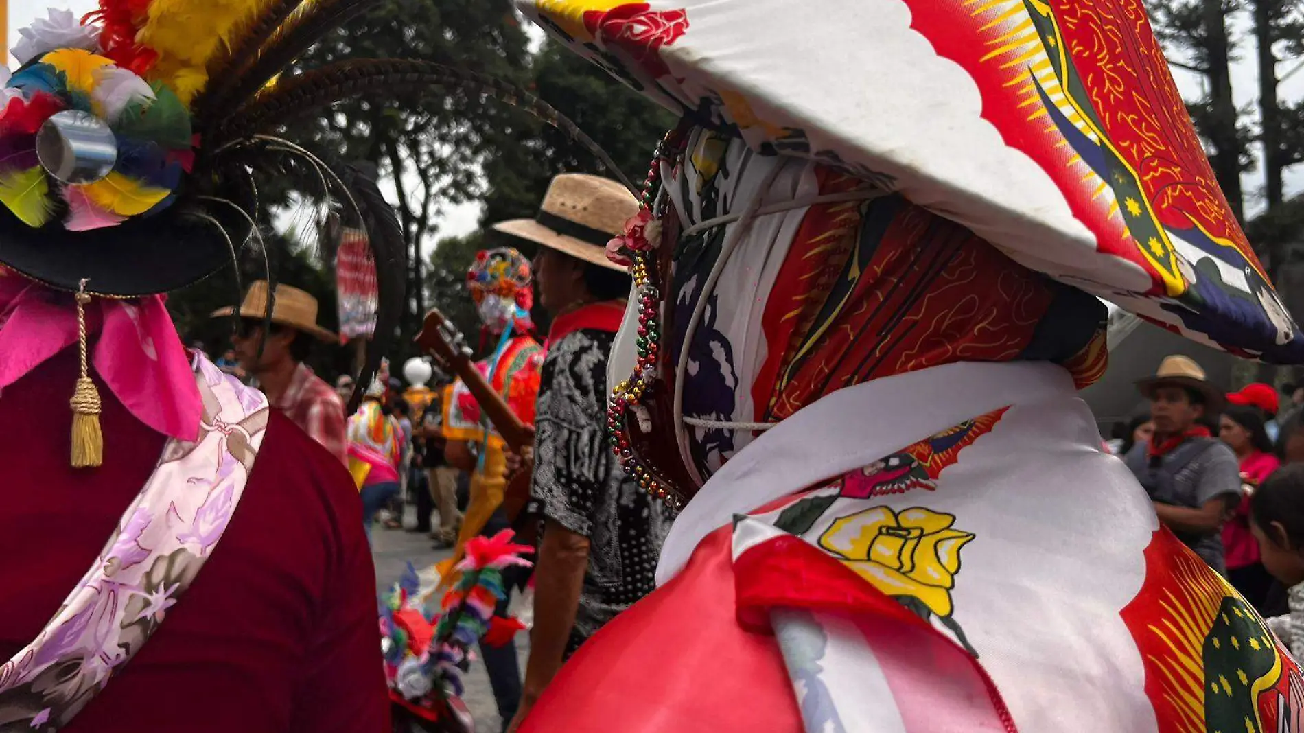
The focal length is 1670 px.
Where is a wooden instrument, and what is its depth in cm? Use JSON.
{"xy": [486, 398], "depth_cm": 375.0}
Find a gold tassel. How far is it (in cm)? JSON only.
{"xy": [85, 401], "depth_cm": 182.8}
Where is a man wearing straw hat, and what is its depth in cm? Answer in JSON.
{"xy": [1186, 459], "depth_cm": 450.2}
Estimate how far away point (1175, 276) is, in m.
1.366
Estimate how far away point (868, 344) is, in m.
1.496
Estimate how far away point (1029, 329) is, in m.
1.505
